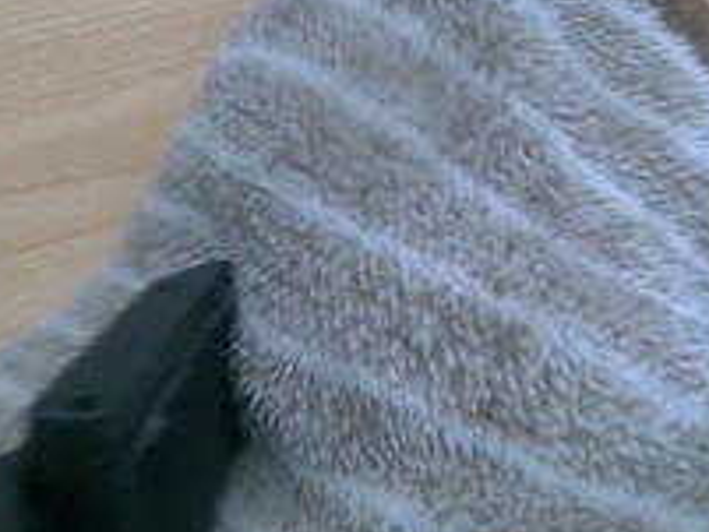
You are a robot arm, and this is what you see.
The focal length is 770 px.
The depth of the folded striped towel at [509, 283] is 90 mm.
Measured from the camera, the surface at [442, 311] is 88 mm away.
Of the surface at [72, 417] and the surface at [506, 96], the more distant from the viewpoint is the surface at [506, 96].
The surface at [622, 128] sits 104 mm from the camera.
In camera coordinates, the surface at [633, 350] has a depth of 86 mm.
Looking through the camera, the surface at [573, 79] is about 106 mm away.
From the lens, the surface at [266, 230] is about 98 mm away.
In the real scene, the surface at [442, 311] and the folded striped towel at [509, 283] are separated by 9 mm, point to point.
